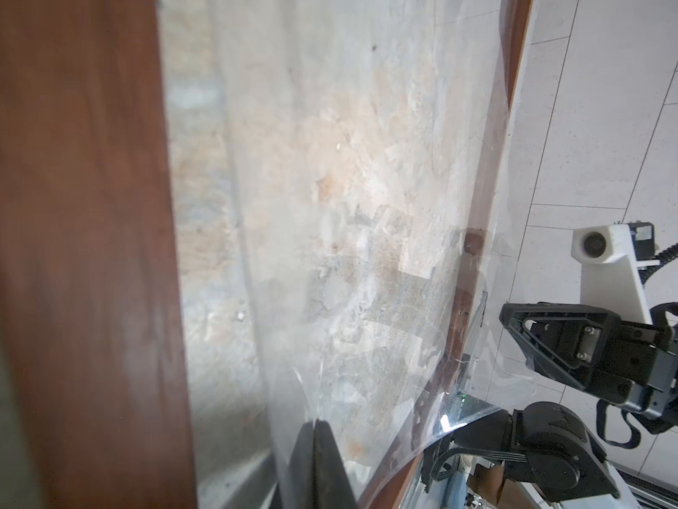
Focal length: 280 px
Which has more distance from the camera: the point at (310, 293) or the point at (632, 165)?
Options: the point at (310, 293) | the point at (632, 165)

the point at (632, 165)

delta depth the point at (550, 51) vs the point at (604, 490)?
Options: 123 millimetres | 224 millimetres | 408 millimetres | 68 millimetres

224 millimetres

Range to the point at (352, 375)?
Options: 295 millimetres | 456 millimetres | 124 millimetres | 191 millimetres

124 millimetres

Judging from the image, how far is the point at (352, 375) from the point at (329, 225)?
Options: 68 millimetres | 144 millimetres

68 millimetres

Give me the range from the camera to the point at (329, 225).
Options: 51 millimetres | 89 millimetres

89 millimetres

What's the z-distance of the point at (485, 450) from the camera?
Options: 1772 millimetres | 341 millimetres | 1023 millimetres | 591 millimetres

341 millimetres

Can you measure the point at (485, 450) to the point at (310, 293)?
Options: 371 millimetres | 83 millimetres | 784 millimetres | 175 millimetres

371 millimetres

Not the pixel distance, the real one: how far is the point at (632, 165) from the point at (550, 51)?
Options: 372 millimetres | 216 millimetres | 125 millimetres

216 millimetres

